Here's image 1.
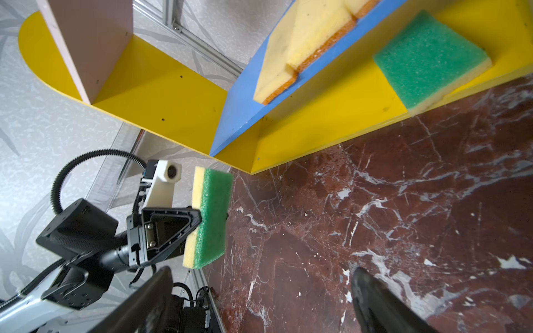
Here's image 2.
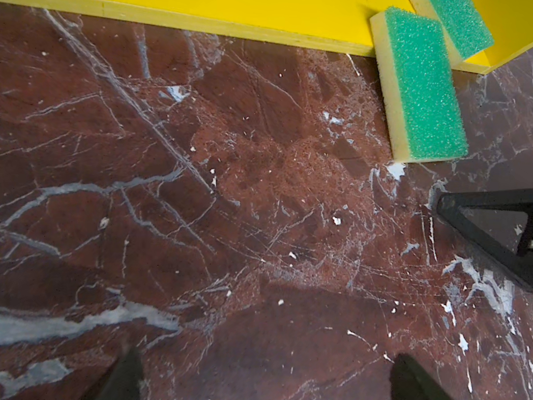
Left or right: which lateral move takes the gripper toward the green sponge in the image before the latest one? right
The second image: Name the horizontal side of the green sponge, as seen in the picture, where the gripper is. left
